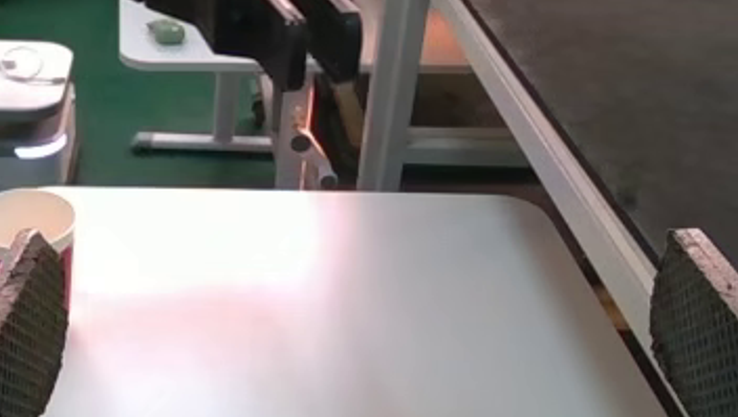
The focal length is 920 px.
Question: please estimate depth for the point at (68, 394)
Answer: 708 mm

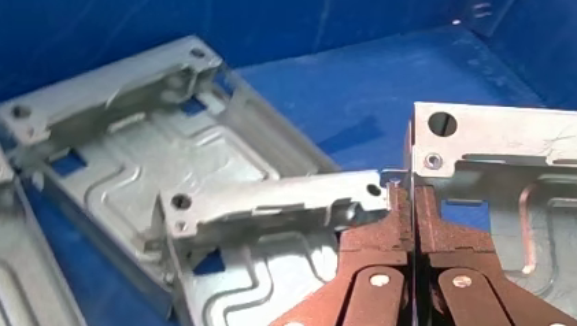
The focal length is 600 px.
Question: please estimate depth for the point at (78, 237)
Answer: 258 mm

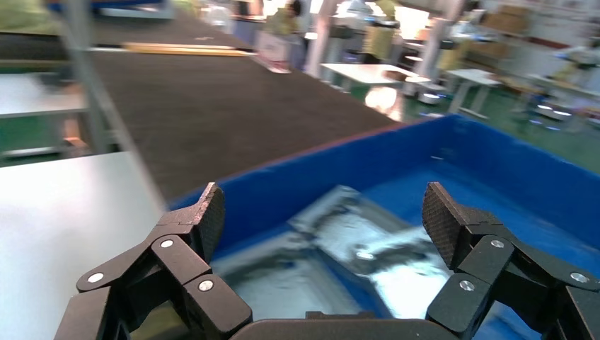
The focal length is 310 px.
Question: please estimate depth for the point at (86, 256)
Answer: 599 mm

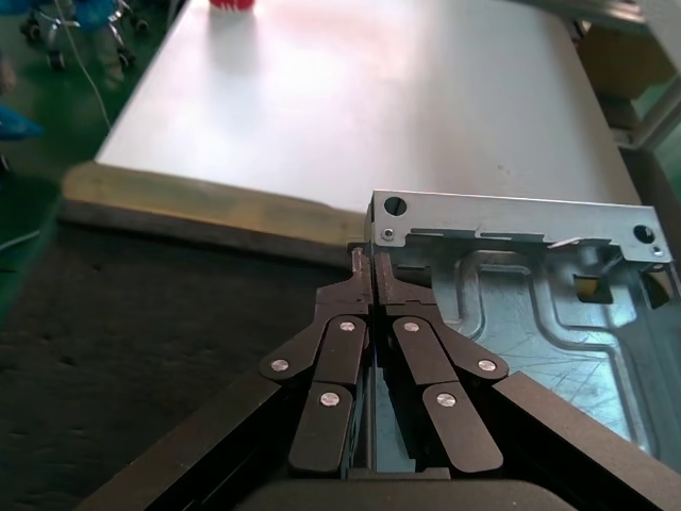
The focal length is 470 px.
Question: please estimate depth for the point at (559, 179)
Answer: 508 mm

